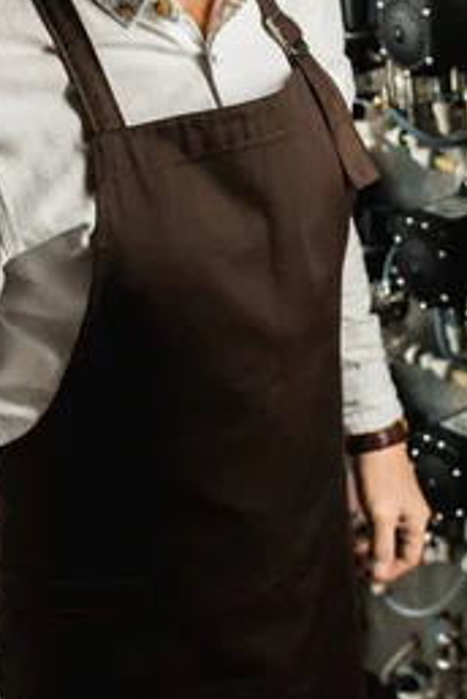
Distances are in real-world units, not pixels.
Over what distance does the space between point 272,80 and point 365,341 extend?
0.42 m

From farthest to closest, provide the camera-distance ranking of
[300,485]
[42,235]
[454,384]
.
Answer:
[454,384]
[300,485]
[42,235]

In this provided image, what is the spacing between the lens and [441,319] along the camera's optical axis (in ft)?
7.64

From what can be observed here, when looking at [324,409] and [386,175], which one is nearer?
[324,409]

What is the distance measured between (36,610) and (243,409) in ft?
1.00

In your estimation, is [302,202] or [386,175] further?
[386,175]

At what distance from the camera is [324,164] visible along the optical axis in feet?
5.34

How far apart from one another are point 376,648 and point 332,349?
1.30 metres

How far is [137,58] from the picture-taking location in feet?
4.96

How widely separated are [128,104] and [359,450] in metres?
0.64

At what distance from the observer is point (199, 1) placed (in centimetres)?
158

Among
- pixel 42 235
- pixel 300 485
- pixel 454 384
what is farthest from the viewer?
pixel 454 384

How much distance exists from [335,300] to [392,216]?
29.3 inches

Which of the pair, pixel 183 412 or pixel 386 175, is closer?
pixel 183 412

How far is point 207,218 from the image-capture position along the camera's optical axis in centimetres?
150

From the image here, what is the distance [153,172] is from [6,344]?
22 centimetres

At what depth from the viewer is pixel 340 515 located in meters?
1.81

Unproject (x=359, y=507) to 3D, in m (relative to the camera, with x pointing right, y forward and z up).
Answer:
(0.16, 2.01, -0.20)

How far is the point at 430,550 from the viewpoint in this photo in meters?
2.51

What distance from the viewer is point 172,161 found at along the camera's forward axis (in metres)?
1.48

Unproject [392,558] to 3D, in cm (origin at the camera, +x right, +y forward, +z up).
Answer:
(20, 199, -26)

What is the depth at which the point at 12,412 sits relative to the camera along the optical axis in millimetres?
1552

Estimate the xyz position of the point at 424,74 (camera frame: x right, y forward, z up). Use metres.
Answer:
(0.27, 2.12, 0.38)
